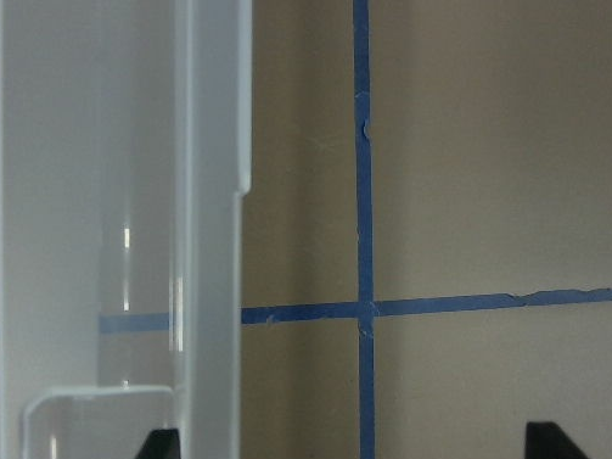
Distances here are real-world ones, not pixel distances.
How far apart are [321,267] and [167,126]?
126 mm

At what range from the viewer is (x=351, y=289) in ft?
1.184

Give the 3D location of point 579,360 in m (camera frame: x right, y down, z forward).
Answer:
(0.195, 0.094, 0.401)

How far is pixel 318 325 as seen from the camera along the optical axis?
0.357 metres

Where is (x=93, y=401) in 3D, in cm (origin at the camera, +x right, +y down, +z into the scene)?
(-12.3, 9.9, 32.7)

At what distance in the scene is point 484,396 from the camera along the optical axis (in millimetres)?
386

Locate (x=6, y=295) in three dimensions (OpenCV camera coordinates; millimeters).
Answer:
(-167, 37, 315)

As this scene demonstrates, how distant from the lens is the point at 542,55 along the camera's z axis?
0.383 metres

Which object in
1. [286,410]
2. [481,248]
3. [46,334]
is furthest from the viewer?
[481,248]

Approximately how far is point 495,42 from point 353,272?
0.179 m

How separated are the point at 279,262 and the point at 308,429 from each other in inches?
4.27

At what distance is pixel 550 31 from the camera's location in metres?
0.383

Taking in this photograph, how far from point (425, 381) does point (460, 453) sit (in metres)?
0.058

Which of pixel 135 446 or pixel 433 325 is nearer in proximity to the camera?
pixel 135 446

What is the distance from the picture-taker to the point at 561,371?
0.399 meters

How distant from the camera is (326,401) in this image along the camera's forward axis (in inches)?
14.21

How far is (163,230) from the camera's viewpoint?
333mm

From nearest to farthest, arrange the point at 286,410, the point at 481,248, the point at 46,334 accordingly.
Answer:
1. the point at 46,334
2. the point at 286,410
3. the point at 481,248

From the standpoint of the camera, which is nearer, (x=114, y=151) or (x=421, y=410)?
(x=114, y=151)

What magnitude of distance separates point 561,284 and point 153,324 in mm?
276

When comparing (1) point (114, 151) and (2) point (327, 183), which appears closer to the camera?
(1) point (114, 151)

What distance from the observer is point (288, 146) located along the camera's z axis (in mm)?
347

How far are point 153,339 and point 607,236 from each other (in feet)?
1.041
